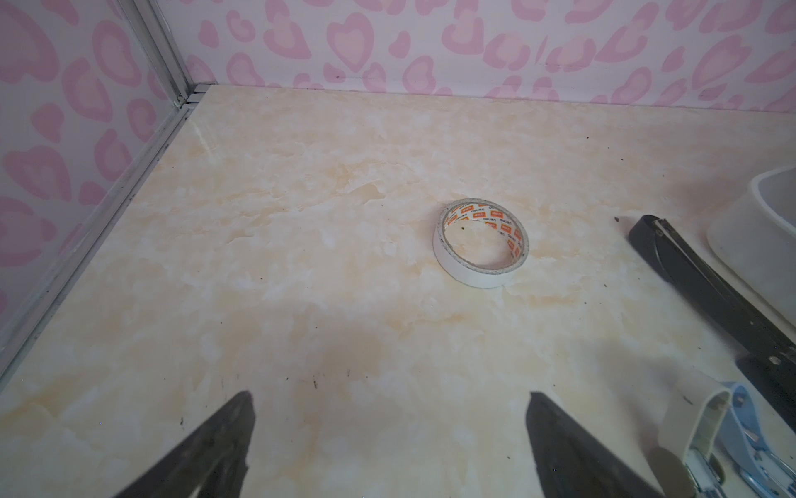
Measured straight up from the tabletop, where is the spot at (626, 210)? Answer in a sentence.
It's 0 cm up.

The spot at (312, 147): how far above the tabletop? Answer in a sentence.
It's 0 cm up.

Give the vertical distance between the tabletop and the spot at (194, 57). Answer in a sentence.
Its height is 2 cm.

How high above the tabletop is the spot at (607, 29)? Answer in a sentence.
It's 9 cm up.

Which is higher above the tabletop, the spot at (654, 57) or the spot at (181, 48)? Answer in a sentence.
The spot at (654, 57) is higher.

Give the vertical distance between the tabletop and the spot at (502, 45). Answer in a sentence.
Its height is 6 cm.

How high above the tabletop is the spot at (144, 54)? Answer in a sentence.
It's 4 cm up.

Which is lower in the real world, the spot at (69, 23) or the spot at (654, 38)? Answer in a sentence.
The spot at (654, 38) is lower.

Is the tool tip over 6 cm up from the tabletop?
yes

